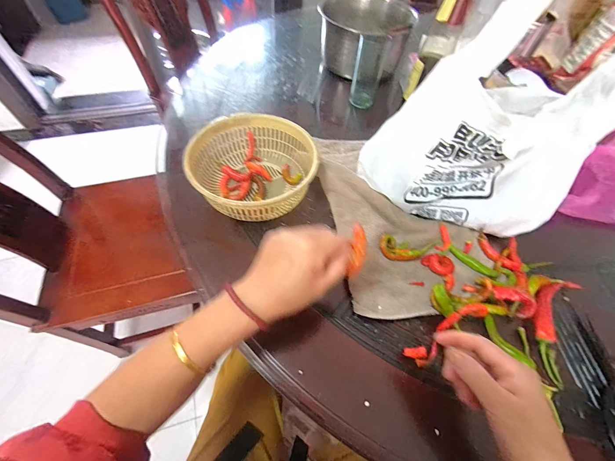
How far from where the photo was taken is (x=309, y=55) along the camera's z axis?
756 millimetres

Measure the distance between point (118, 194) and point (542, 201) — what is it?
1.08 meters

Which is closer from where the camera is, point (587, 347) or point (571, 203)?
point (587, 347)

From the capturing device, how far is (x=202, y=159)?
0.45 metres

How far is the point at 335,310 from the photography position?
1.217ft

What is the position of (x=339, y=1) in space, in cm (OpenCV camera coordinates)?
(7.8, -56.0, 66.7)

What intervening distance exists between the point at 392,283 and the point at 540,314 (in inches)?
7.49

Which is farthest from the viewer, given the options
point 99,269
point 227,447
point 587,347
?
point 99,269

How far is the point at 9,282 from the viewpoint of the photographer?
1097mm

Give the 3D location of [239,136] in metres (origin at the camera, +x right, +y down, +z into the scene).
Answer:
(-0.120, -0.167, 0.485)

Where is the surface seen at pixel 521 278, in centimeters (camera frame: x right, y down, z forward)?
(29.6, 6.6, 37.9)

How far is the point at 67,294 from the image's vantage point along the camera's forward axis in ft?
2.24

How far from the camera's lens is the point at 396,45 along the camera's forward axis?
63.8 centimetres

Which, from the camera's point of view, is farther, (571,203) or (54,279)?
(54,279)

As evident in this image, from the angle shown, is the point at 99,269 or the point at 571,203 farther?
the point at 99,269

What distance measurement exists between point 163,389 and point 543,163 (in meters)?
0.54

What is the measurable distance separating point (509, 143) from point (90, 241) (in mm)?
1056

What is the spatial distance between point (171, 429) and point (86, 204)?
29.32 inches

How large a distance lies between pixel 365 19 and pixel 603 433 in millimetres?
865

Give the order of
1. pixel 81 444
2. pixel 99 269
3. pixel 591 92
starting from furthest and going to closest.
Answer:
pixel 99 269 > pixel 591 92 > pixel 81 444

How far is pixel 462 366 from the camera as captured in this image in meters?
0.24

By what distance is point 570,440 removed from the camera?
0.32m

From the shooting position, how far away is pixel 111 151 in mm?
1792
